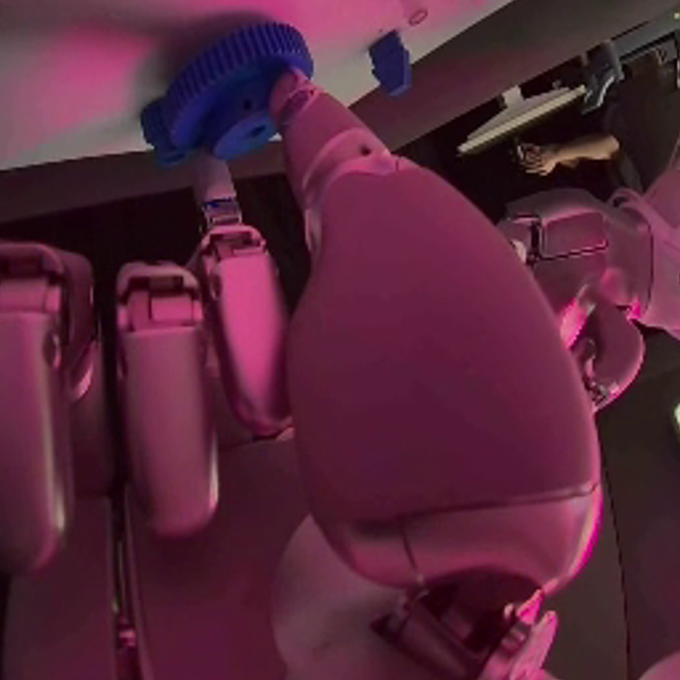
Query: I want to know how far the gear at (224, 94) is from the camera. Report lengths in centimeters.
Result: Maybe 10.8 cm.
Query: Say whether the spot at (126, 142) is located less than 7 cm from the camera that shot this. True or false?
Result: False.
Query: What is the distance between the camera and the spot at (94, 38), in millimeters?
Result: The depth is 75 mm.
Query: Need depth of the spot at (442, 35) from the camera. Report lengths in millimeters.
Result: Its depth is about 186 mm.
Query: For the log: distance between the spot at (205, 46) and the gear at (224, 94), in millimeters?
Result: About 22 mm.
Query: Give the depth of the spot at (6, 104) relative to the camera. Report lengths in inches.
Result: About 3.0 in.
